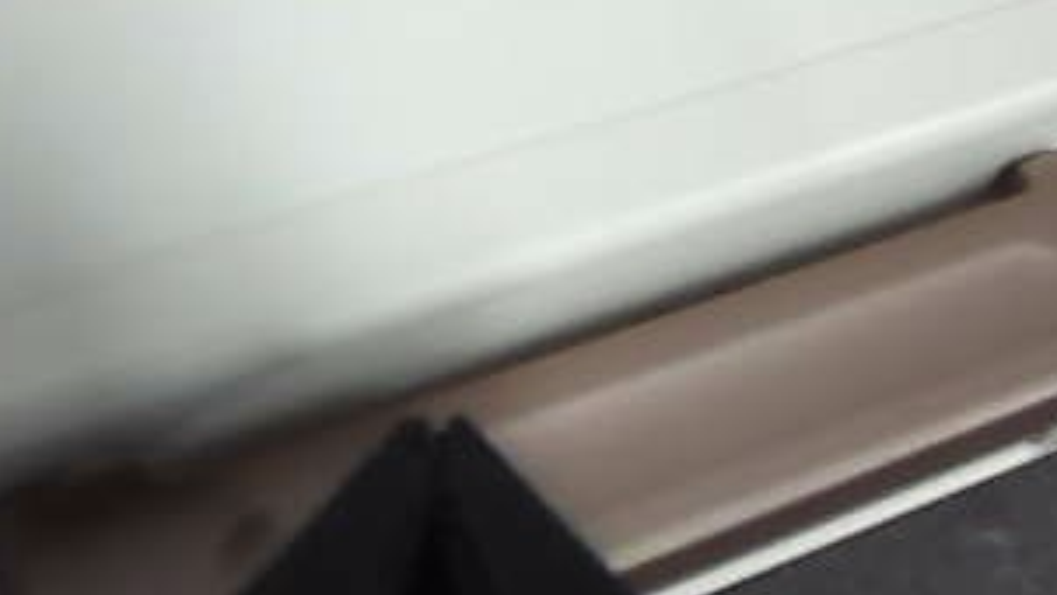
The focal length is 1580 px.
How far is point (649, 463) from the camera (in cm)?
15.8
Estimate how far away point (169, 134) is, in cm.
16.0
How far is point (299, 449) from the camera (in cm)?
15.3
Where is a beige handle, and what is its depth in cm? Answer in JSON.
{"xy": [761, 411], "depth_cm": 16.3}
